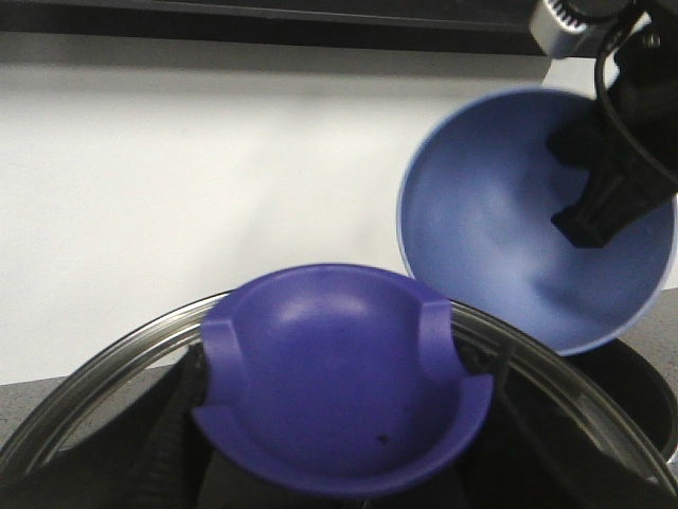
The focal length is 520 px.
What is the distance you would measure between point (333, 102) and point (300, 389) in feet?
1.317

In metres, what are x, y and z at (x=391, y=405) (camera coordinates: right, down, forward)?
(0.010, 0.035, 0.106)

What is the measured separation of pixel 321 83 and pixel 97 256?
0.820 feet

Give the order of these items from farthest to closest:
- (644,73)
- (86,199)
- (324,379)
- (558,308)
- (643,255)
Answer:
(86,199), (558,308), (643,255), (644,73), (324,379)

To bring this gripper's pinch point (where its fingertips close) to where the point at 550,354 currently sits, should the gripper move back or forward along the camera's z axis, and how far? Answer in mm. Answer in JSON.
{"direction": "forward", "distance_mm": 58}

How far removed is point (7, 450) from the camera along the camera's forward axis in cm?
13.9

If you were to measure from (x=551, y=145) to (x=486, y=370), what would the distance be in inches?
8.89

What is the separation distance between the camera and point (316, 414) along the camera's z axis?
0.104 meters

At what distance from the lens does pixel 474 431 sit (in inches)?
3.50

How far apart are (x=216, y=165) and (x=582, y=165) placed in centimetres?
30.2

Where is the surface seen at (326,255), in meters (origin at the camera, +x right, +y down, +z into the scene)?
(-0.013, 0.022, 0.532)

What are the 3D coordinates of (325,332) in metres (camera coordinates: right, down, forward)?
(-0.003, 0.023, 0.121)

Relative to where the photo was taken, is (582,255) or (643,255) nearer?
(643,255)

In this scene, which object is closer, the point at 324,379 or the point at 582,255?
the point at 324,379

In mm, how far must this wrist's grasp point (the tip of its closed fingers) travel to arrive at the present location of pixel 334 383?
5

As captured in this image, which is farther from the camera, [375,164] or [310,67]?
[375,164]

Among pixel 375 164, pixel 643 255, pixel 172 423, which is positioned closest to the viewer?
pixel 172 423

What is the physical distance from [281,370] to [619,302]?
211 mm

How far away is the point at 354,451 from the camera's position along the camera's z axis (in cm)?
9.7

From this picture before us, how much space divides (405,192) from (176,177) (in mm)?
253

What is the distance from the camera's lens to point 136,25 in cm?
35.1

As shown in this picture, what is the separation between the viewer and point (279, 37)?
0.384 metres

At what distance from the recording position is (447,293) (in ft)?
0.948

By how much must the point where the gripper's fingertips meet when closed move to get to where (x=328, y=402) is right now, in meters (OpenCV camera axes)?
(-0.002, 0.001, -0.009)

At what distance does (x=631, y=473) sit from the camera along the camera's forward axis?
67 mm

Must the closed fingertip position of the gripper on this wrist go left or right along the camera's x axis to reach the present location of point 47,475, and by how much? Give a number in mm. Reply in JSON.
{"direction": "left", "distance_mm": 35}

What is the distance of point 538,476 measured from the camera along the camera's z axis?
0.077 m
